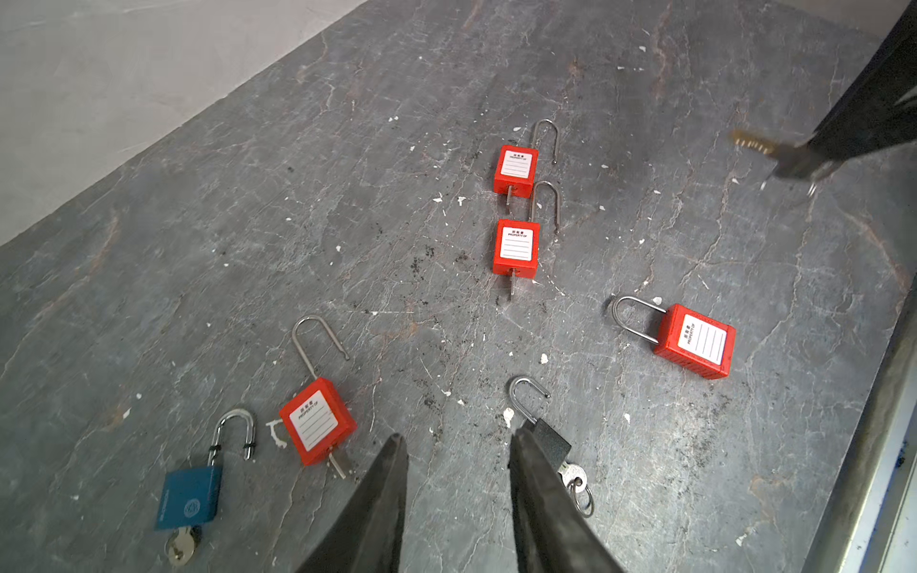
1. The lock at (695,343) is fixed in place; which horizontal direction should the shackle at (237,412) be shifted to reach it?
Right.
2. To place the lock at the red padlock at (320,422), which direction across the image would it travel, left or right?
Left.
